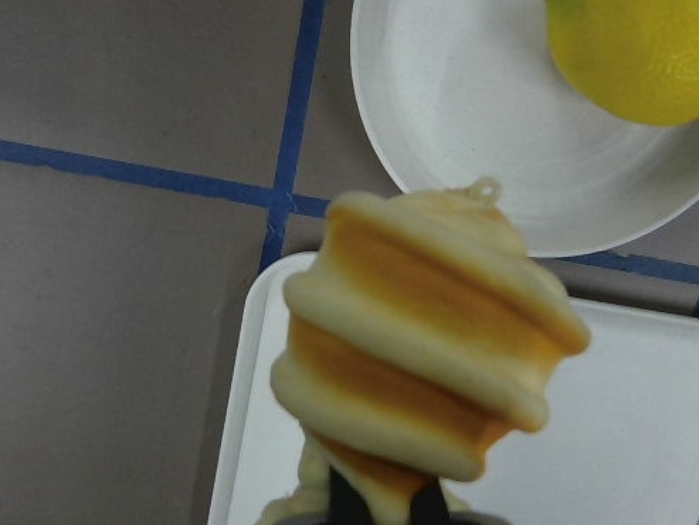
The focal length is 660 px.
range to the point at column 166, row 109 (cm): 31.5
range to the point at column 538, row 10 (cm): 31.0
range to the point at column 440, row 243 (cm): 13.6
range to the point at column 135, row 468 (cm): 37.5
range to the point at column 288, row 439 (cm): 37.4
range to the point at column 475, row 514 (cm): 12.5
